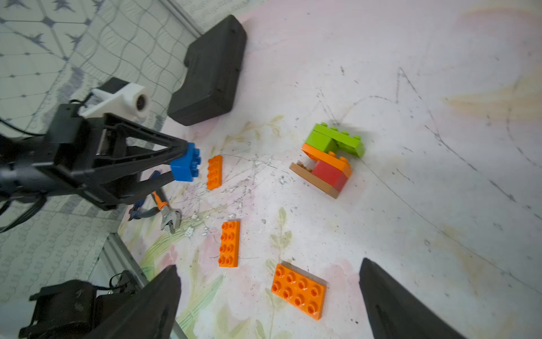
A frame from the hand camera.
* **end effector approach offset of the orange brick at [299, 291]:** 7.5 cm
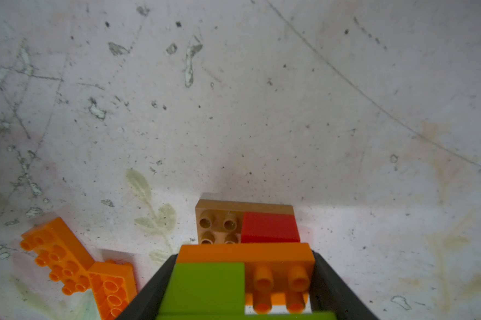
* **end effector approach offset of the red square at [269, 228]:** 1.5 cm
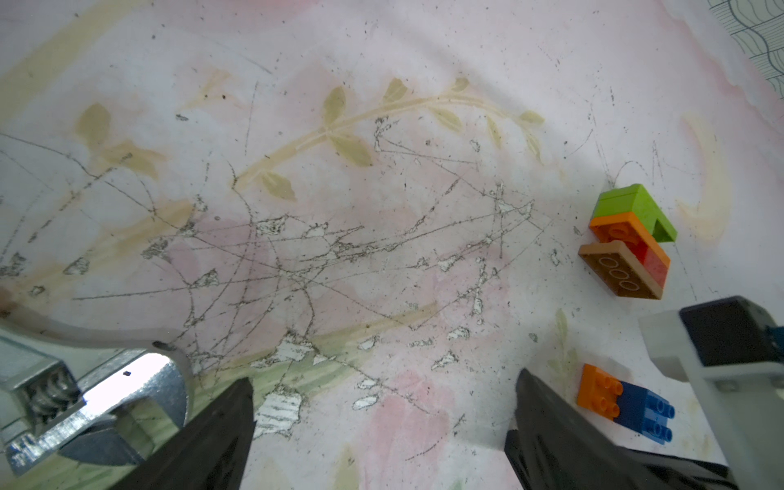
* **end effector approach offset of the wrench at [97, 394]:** 0.7 cm
